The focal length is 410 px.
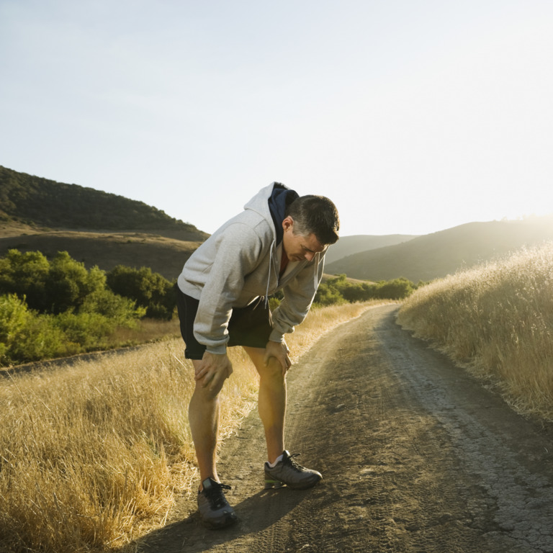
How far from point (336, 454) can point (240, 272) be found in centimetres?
187

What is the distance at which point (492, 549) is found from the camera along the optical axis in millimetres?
1877

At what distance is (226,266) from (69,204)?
8413 centimetres

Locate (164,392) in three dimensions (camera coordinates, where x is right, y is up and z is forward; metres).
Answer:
(-1.24, -1.29, 4.52)

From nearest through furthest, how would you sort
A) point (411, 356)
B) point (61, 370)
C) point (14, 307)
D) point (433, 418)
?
1. point (433, 418)
2. point (411, 356)
3. point (61, 370)
4. point (14, 307)

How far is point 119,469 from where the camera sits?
2590 millimetres

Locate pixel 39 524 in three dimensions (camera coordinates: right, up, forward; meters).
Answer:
(-1.23, -1.29, 2.11)

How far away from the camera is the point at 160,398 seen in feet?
13.5

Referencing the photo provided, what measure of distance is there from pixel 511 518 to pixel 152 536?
1970 millimetres

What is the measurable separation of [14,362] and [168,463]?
15.6m

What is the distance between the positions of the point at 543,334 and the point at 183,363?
4.36 meters

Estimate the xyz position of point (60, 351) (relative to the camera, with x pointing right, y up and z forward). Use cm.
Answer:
(-954, -332, 1798)

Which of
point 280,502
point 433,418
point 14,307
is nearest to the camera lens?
point 280,502

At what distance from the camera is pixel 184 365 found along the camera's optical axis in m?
5.46

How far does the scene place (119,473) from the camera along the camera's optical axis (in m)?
2.55

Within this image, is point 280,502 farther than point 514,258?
No

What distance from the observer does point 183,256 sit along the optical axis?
59.0 meters

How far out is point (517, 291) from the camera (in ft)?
21.9

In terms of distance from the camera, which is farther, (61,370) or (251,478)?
(61,370)

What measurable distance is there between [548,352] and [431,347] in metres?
4.33

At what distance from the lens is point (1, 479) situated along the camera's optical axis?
99.6 inches

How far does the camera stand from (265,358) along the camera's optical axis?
9.59 feet
